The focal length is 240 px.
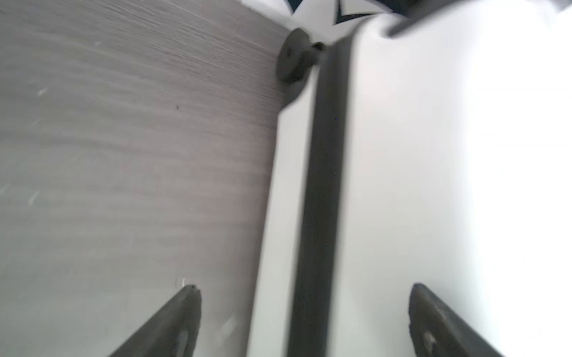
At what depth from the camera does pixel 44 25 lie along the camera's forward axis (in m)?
0.197

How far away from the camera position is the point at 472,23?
0.105 m

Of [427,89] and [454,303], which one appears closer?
[454,303]

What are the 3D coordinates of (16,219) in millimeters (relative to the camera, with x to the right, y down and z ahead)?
(-182, 25, 177)

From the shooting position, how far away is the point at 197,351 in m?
0.223

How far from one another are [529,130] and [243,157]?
0.228m

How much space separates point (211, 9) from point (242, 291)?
0.951 feet

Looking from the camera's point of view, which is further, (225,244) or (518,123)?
(225,244)

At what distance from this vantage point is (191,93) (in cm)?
24.8

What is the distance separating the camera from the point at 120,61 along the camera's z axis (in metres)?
0.220

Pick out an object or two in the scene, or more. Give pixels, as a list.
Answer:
- black wheel [296,57]
- black zipper band [321,180]

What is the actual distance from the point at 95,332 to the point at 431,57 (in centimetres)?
27.8

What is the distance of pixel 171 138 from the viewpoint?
23.3 cm

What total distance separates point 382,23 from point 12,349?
0.996ft

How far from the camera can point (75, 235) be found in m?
0.191

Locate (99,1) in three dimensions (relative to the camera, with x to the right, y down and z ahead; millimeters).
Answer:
(-166, -148, 217)

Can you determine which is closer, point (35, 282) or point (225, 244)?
point (35, 282)

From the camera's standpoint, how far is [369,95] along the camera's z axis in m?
0.138
